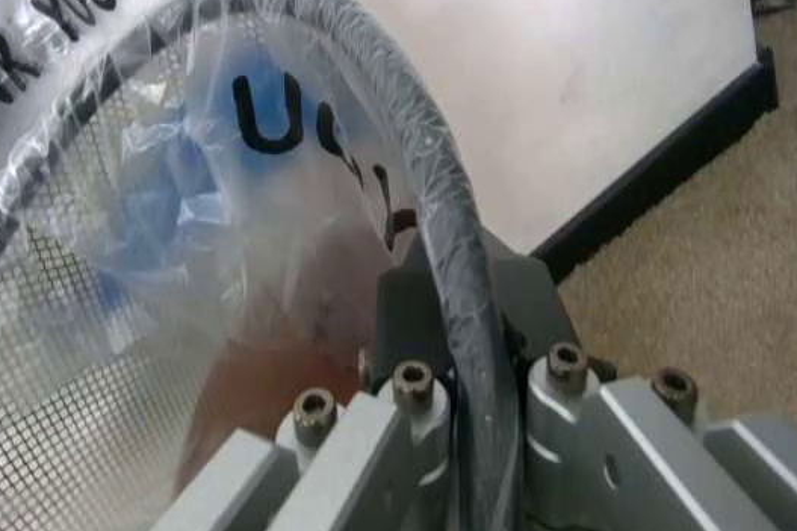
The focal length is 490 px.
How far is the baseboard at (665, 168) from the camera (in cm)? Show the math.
Physical span ~ 4.5 cm
Edges: (650, 151), (678, 183)
Span in the image = sqrt((678 - 650)**2 + (183 - 151)**2) = 43 px
Distance = focal length * physical span / span in the image = 490 * 4.5 / 43 = 51.3 cm
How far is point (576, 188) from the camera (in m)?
0.513
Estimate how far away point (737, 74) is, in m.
0.499
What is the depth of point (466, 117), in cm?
45.2
